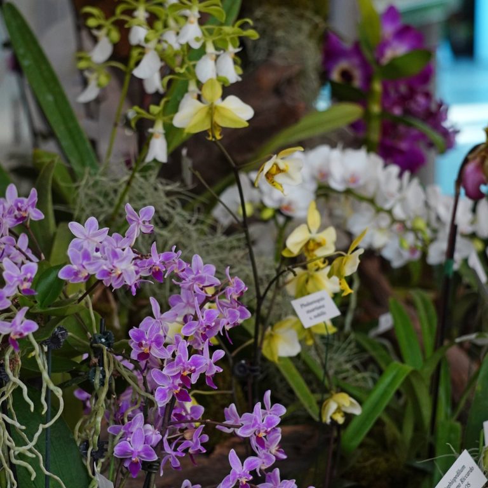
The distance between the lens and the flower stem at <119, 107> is 105 centimeters.
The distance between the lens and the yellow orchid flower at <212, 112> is 83 centimeters.
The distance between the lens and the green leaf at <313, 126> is 123 centimeters.
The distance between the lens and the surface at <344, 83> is 152 centimeters.
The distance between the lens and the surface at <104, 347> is 74 centimeters.
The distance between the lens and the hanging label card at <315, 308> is 88 centimeters.
